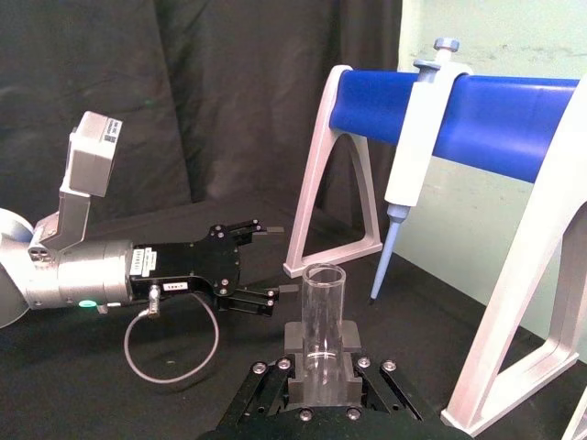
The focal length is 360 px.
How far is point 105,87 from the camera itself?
0.602 metres

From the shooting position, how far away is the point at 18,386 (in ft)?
1.151

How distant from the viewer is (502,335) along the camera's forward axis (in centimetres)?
26.0

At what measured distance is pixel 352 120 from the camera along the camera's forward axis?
41.4 centimetres

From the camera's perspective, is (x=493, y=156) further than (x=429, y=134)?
No

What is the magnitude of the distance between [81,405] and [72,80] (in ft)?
1.624

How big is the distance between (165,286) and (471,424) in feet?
0.927

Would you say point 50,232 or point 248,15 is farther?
point 248,15

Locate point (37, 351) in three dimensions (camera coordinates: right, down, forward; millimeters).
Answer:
(-278, 143, 389)

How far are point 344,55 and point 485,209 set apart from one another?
0.435m

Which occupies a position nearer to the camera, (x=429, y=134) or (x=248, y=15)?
(x=429, y=134)

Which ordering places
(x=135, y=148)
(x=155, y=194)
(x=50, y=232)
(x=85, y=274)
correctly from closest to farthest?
(x=50, y=232)
(x=85, y=274)
(x=135, y=148)
(x=155, y=194)

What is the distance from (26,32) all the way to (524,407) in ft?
2.563

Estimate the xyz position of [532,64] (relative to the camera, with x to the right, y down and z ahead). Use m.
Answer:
(0.400, -0.261, 0.598)

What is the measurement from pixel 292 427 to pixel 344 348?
0.054 m

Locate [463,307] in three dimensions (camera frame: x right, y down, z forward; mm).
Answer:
(216, 110, 455)

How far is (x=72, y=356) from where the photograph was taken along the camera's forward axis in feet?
1.259

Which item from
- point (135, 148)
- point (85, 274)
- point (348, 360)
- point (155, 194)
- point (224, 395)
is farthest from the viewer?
point (155, 194)

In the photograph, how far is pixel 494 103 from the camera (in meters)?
0.270

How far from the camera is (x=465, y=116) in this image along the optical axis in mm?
290

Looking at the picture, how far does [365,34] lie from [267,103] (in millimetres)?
252

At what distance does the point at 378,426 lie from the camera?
0.315ft

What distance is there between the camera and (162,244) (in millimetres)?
343
